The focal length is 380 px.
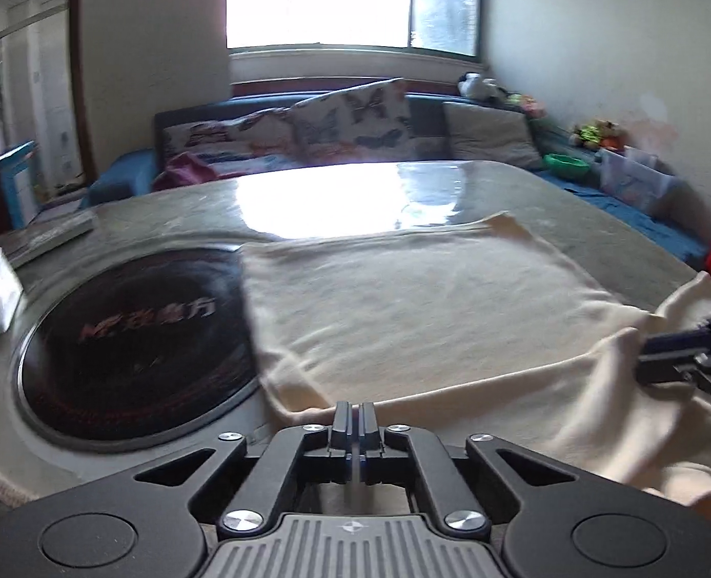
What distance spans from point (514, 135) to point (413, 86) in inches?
30.73

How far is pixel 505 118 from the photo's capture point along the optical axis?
2.006 m

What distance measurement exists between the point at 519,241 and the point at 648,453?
263 mm

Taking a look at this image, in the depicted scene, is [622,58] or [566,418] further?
[622,58]

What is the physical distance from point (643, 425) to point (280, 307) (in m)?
0.241

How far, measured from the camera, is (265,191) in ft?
1.582

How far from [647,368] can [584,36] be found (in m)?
2.564

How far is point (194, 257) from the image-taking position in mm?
331

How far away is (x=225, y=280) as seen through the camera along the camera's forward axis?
0.976 feet

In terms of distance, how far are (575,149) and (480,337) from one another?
227.9cm

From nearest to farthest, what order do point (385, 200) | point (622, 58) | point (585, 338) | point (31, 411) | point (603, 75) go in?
point (31, 411) → point (585, 338) → point (385, 200) → point (622, 58) → point (603, 75)

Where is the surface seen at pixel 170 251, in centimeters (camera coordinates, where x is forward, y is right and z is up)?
(34.1, -17.9, 3.9)

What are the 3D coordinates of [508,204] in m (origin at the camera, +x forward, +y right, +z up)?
(0.480, 0.206, 0.116)

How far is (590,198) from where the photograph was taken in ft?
5.259

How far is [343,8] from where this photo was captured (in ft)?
7.100

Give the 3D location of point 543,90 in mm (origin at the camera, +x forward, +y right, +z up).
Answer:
(2188, 1306, 1413)

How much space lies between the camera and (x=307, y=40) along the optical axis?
87.83 inches

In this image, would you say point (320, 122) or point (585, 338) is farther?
point (320, 122)

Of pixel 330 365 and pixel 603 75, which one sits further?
pixel 603 75

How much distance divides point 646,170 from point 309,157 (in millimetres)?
1687

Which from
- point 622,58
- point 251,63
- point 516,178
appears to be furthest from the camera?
point 251,63

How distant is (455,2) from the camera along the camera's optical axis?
233.8cm

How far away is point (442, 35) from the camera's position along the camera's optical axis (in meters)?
2.485
